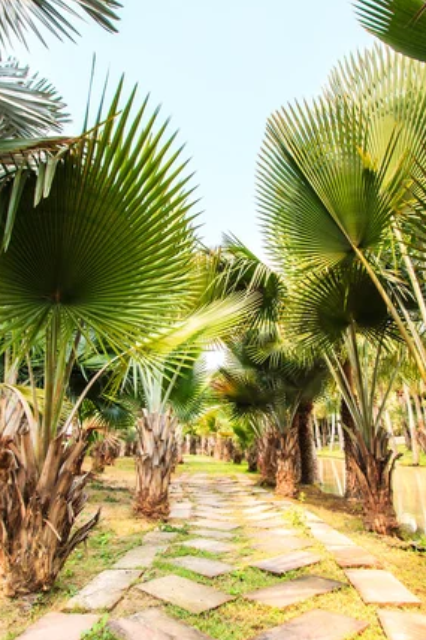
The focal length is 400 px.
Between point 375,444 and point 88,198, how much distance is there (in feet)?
11.9

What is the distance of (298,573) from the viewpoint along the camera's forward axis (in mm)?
2696

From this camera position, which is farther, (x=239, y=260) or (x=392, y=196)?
(x=239, y=260)

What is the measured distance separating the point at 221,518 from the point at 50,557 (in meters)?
2.78

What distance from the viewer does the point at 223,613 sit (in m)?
2.08

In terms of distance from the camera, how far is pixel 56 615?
6.93 feet

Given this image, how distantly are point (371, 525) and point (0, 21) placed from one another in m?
6.02

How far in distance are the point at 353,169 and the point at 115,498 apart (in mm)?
5564

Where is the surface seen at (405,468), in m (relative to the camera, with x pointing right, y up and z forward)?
(9.02, -6.93, 18.30)

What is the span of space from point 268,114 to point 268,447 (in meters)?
6.31

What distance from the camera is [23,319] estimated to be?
232cm

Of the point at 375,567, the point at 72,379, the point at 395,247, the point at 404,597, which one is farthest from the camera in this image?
the point at 72,379

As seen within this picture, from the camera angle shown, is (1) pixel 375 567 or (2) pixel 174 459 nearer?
(1) pixel 375 567

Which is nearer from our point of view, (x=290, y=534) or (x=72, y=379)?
(x=290, y=534)

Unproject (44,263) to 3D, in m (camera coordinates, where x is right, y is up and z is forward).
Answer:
(-0.88, 0.29, 2.16)

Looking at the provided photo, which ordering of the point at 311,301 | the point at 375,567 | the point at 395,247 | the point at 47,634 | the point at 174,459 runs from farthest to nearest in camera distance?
the point at 174,459 > the point at 311,301 > the point at 395,247 > the point at 375,567 > the point at 47,634

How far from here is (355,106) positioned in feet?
10.0

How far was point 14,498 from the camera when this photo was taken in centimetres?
248

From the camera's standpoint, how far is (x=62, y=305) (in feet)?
7.74

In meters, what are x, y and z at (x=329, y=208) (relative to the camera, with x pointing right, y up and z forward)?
(0.94, 0.89, 3.18)

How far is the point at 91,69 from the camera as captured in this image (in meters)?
1.95

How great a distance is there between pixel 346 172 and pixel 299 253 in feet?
2.93

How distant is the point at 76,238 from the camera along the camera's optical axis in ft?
6.89
